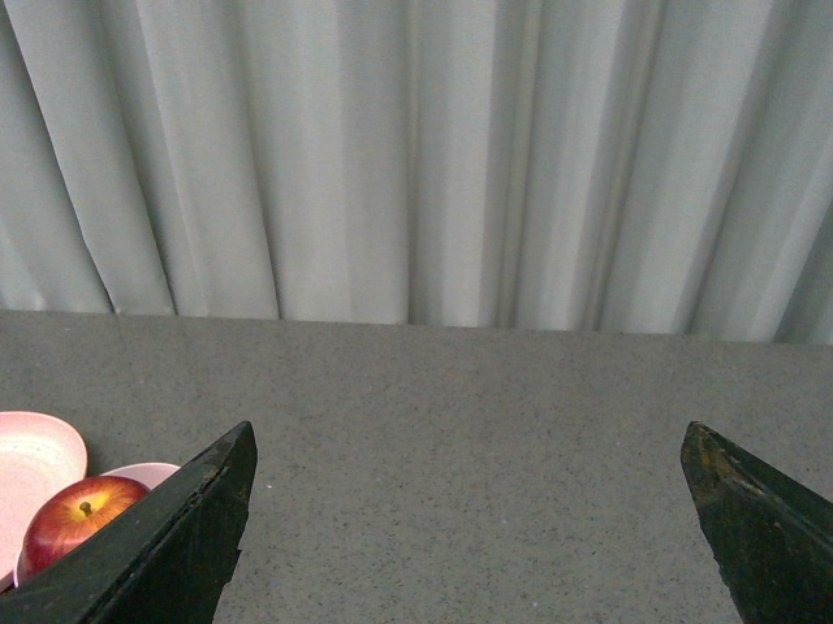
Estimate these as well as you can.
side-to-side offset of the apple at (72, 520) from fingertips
left: 220 mm
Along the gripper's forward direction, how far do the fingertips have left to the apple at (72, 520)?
134 mm
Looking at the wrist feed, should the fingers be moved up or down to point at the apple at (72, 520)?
down
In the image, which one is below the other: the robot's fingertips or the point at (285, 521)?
the point at (285, 521)
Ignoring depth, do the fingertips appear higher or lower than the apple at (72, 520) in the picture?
higher
